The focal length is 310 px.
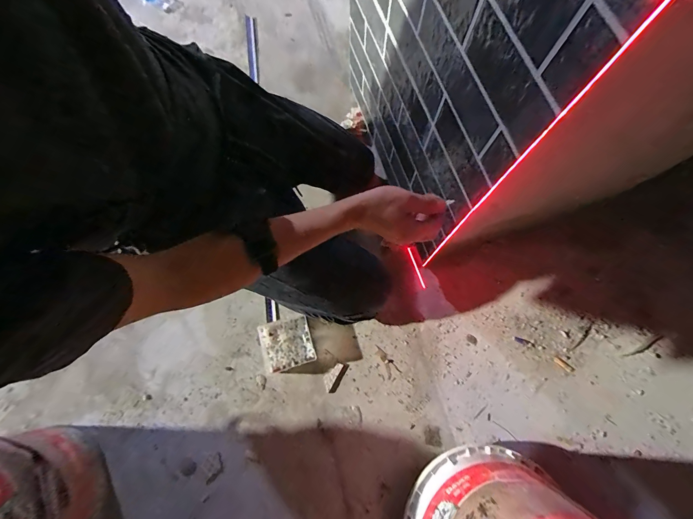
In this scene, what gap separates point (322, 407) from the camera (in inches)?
26.67

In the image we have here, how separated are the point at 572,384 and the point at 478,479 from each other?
33.7cm

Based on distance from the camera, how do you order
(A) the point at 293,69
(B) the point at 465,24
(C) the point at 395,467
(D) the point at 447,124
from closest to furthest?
(B) the point at 465,24 → (D) the point at 447,124 → (C) the point at 395,467 → (A) the point at 293,69

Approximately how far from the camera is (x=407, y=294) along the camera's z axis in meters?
0.745

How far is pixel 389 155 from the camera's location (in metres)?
0.696

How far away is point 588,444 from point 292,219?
765 mm

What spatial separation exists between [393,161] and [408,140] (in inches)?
4.78

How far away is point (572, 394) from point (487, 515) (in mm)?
394

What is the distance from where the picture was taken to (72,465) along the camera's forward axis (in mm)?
602

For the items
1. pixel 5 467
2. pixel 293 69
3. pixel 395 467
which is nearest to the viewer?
pixel 5 467

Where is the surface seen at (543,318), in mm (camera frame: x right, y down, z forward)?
(460, 137, 723)

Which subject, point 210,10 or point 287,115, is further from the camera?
point 210,10

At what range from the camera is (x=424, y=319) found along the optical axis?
28.26 inches

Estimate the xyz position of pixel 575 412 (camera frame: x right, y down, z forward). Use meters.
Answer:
(0.492, 0.330, 0.666)

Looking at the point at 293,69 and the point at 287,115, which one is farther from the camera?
the point at 293,69

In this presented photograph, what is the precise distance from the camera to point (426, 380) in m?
0.689

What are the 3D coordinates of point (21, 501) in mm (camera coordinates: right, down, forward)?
(-482, 359, 460)

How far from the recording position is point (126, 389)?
0.683m

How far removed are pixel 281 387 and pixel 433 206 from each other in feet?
1.701

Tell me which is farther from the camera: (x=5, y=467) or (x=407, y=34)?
(x=5, y=467)

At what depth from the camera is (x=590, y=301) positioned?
0.715 meters

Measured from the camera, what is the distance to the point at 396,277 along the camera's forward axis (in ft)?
2.503

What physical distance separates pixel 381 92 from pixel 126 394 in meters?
0.837
